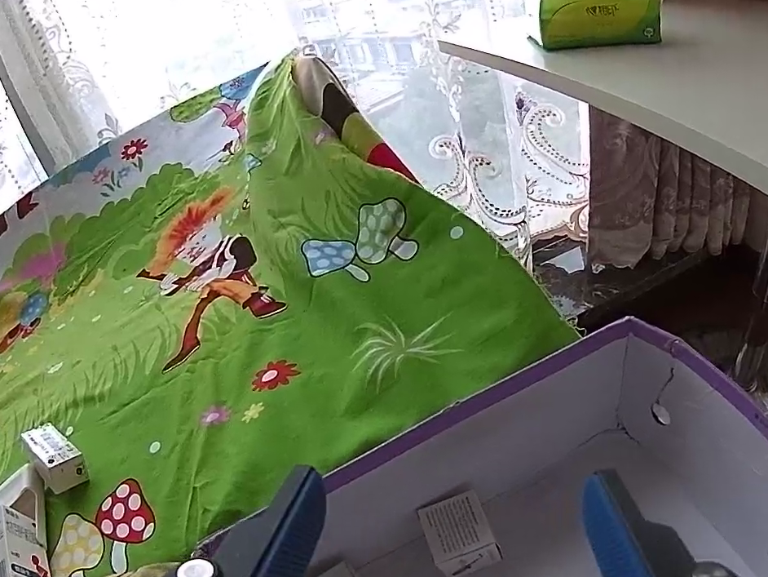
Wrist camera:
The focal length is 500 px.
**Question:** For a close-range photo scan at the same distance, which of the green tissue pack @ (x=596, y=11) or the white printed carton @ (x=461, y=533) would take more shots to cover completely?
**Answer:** The green tissue pack

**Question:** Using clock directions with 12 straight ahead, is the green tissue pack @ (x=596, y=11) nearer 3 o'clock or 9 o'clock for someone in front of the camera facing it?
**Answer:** 9 o'clock

